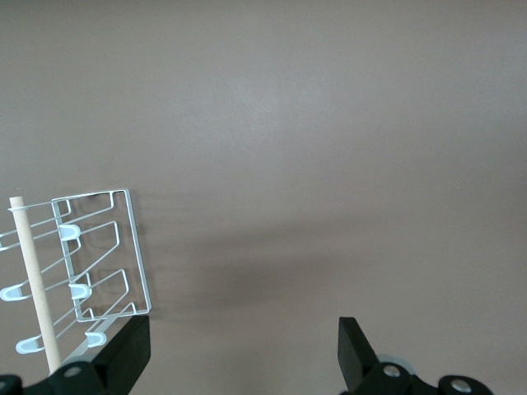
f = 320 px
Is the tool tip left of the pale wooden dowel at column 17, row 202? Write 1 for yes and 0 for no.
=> 0
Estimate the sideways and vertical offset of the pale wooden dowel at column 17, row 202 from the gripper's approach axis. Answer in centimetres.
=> left: 27.5, up: 4.3
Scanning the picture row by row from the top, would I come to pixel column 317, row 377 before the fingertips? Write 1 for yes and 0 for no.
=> 0
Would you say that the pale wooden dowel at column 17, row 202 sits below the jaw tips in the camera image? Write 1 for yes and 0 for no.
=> 0
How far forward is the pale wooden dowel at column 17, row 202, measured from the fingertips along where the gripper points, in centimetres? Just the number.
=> 20.3
